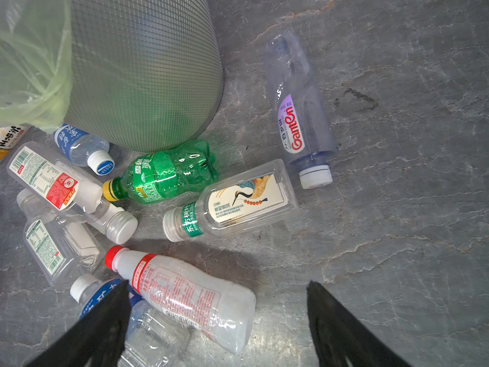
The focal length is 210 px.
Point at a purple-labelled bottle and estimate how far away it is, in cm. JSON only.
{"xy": [295, 111], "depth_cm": 23.0}
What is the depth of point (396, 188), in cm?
23.7
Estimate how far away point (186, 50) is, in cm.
20.6
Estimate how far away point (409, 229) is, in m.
0.226
